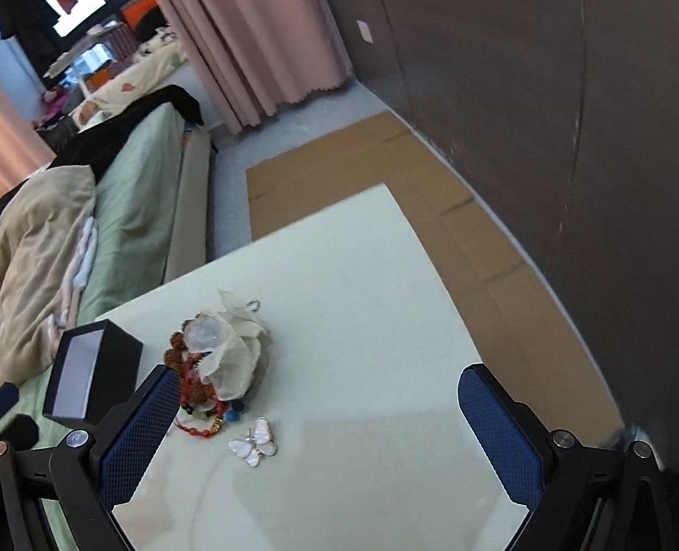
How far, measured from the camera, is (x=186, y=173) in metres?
0.99

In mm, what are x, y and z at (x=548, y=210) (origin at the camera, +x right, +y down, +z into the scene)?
(418, -128, 560)

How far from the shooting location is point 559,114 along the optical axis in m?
0.40

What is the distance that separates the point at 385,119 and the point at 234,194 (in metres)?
0.69

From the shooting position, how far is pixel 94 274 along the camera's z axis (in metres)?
0.48

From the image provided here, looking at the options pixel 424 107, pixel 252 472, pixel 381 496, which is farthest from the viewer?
pixel 424 107

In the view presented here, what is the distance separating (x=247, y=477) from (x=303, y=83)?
5.476 feet

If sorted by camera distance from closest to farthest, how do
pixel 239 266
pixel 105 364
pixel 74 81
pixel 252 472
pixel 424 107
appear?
1. pixel 252 472
2. pixel 105 364
3. pixel 239 266
4. pixel 424 107
5. pixel 74 81

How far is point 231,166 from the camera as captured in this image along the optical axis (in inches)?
55.61

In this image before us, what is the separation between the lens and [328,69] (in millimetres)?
1393

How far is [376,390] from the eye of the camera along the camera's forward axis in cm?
22.7

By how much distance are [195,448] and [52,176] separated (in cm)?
76.6

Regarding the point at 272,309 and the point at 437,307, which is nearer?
the point at 437,307

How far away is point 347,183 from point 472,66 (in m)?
0.58

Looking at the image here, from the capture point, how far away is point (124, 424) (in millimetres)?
67

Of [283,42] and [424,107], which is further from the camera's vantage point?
[283,42]

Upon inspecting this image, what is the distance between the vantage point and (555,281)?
62.3 cm

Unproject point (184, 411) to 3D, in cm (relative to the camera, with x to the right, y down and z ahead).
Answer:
(-14.0, 12.5, 26.2)

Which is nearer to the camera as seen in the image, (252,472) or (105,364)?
(252,472)

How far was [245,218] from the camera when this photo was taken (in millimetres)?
1137

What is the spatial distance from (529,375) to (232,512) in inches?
23.08

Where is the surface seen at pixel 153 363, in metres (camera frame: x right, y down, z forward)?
(-0.196, 0.095, 0.305)

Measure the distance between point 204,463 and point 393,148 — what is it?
1.11 meters
